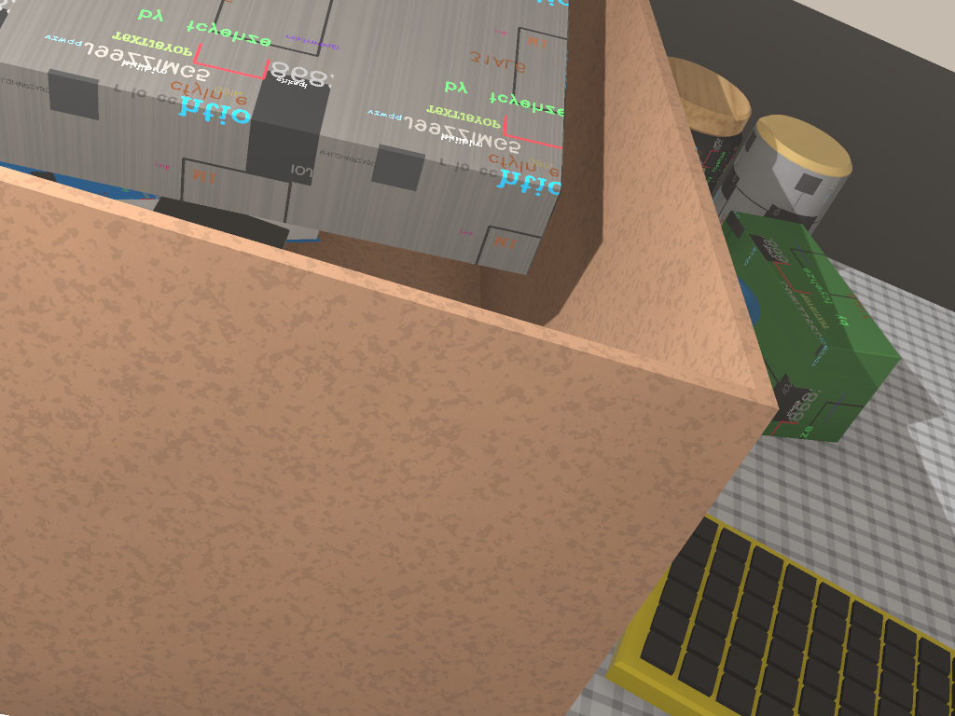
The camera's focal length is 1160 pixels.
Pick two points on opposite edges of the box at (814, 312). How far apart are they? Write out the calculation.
Actual size ≈ 15.1 cm
Endpoints: (797, 222), (839, 439)
Apparent size = √((839 − 797)² + (439 − 222)²) = 221 px
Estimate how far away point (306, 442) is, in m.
0.330
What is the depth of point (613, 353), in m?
0.314
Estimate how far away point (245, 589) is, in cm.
36.9
